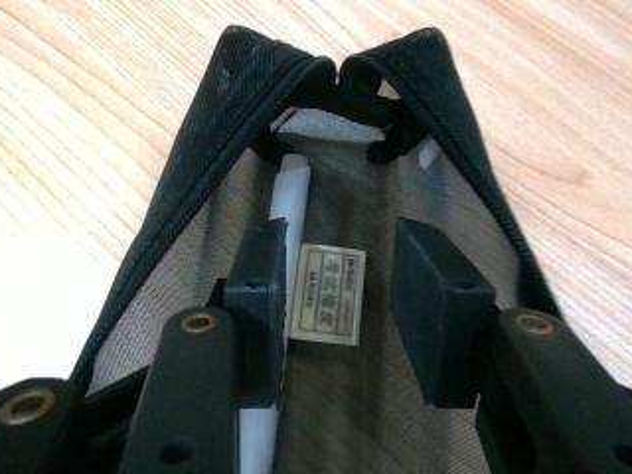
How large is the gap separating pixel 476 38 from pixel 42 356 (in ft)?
0.70

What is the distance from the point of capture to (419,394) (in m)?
0.15

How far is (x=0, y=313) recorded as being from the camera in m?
0.15

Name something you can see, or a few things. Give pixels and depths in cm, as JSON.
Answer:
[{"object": "small sewn label", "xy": [330, 295], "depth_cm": 14.8}, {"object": "white pen", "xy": [289, 198], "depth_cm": 15.4}]

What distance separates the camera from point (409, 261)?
9.2 cm

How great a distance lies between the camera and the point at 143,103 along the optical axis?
17.2cm

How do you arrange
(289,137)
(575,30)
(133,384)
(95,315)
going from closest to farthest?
(133,384)
(95,315)
(289,137)
(575,30)

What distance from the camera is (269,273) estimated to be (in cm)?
7.9

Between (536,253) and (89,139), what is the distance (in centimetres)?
17.8

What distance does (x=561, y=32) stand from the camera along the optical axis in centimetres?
19.0

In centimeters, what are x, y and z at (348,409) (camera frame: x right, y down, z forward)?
(1.1, 5.8, 14.5)

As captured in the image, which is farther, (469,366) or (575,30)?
(575,30)

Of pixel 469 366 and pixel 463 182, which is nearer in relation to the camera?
pixel 469 366

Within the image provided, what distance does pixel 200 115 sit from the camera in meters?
0.10

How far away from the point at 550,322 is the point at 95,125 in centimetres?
17.1

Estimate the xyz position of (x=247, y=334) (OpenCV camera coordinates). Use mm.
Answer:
(-12, 17, 76)

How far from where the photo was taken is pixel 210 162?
89mm

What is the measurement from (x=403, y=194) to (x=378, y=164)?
0.61 inches
